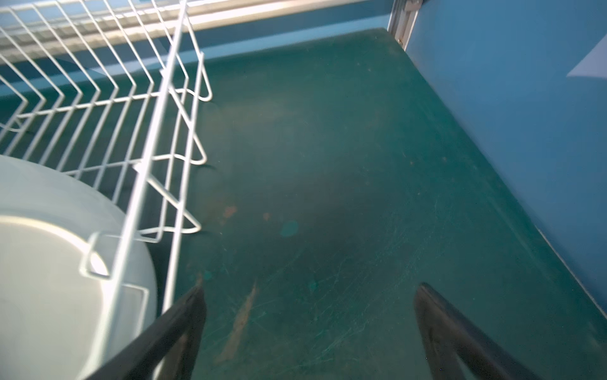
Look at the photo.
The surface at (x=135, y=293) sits 0.162 metres from the camera.
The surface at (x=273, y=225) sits 0.219 metres from the camera.
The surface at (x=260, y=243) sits 0.211 metres from the camera.
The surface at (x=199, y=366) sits 0.167 metres from the camera.
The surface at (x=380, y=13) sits 0.374 metres from the camera.
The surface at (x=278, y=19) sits 0.340 metres from the camera.
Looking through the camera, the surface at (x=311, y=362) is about 0.166 metres away.
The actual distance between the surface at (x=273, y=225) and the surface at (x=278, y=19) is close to 0.305 metres.
